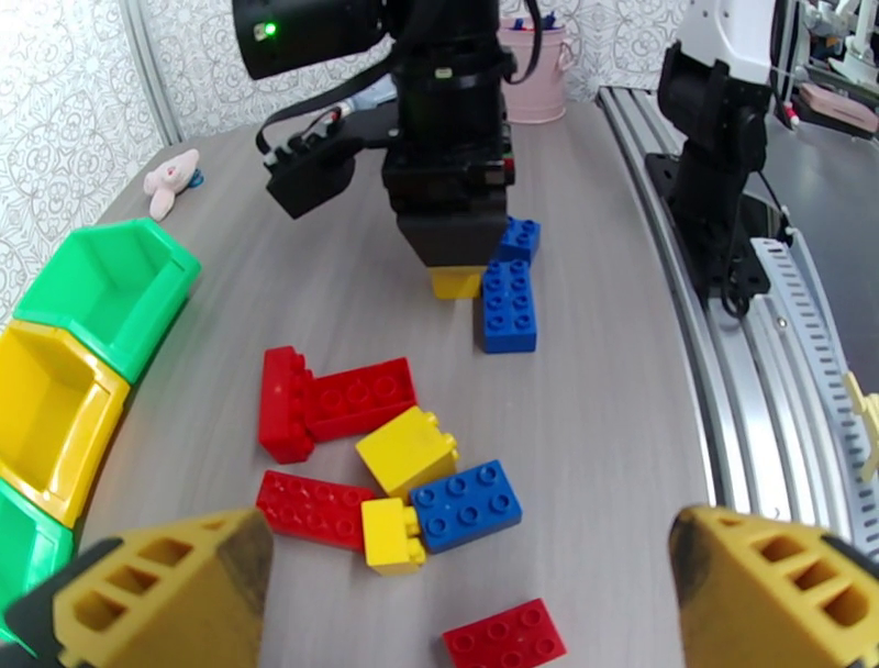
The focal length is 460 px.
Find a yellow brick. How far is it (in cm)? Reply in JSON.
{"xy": [407, 453], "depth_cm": 21.4}
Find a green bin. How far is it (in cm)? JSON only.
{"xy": [114, 286], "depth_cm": 36.5}
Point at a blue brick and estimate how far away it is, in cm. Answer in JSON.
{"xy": [465, 507], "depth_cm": 20.2}
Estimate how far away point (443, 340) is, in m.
0.30
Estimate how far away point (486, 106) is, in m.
0.21
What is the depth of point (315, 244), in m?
0.38
